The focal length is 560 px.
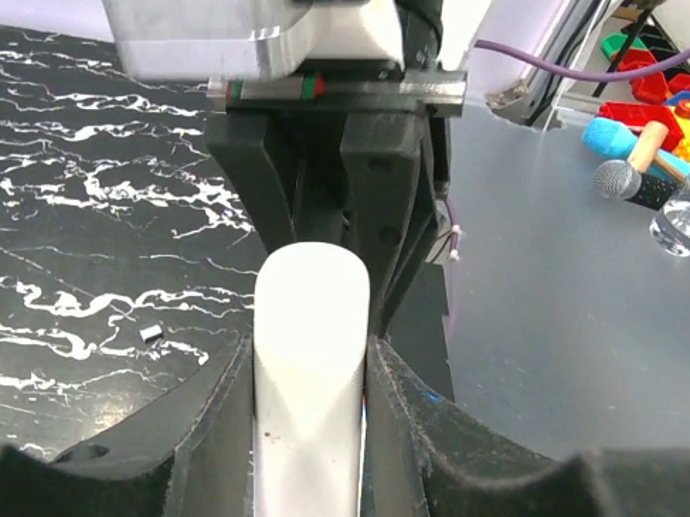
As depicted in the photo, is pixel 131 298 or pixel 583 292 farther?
pixel 583 292

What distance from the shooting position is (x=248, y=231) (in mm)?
554

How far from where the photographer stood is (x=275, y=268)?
0.431ft

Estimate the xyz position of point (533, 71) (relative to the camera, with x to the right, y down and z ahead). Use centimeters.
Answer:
(26.0, -25.9, 79.1)

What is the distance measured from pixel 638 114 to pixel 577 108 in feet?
0.27

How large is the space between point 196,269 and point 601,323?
0.42m

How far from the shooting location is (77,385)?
41.4cm

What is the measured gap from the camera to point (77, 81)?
63.2 cm

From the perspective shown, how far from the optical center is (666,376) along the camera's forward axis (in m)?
0.57

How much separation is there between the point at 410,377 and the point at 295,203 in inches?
3.80

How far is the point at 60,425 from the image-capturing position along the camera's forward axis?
393 mm

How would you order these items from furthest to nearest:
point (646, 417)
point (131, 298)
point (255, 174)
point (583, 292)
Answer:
point (583, 292) > point (646, 417) > point (131, 298) > point (255, 174)

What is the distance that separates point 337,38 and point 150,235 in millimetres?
418

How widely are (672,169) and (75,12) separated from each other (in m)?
0.78

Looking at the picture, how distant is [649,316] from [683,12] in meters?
2.89

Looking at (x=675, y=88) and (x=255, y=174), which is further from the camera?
(x=675, y=88)

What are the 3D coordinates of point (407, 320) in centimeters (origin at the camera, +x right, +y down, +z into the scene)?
(5.9, 6.0, 53.2)

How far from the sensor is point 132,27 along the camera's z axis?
109 millimetres

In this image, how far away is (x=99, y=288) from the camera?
18.61 inches

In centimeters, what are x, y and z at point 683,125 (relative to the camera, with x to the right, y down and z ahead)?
(47.9, -18.8, 81.3)

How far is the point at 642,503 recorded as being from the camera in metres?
0.03

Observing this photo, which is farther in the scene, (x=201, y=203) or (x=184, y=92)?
(x=184, y=92)

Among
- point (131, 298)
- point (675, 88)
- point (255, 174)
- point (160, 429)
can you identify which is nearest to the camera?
point (160, 429)
